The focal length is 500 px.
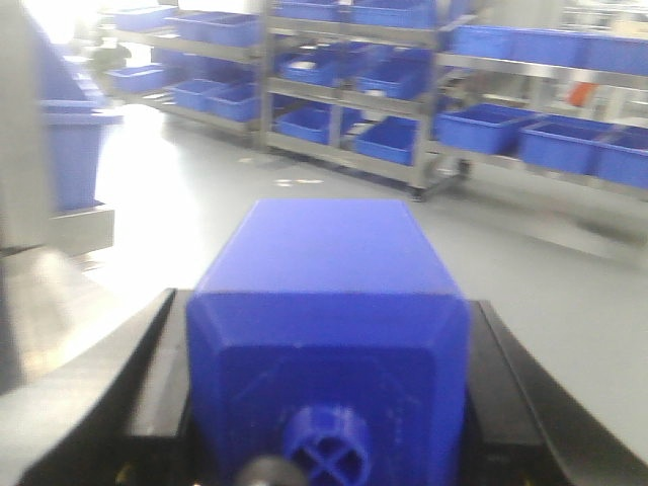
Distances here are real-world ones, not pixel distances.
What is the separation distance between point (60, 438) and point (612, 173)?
2858 millimetres

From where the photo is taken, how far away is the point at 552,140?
2.621 metres

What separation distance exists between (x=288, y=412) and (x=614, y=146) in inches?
111.06

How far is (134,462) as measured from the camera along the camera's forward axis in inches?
3.07

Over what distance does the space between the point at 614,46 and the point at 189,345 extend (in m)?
2.973

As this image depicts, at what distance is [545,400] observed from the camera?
0.270 ft

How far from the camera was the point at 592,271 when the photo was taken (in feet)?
7.229

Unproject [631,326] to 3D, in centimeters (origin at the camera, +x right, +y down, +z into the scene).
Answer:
(116.2, 38.9, 183.5)

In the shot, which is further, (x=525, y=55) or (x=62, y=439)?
(x=525, y=55)

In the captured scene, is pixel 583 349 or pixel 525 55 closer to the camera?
pixel 583 349

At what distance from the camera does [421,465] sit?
0.258 feet

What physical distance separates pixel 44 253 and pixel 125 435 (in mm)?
618

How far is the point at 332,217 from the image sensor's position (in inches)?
4.67

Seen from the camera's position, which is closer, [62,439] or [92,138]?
[62,439]

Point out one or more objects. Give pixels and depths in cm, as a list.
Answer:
- squat blue block [329,244]: 10.2 cm

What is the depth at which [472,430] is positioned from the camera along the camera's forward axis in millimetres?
78

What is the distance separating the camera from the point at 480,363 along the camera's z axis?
0.092m

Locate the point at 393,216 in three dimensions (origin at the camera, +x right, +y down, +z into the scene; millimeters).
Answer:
(20, -1, 121)
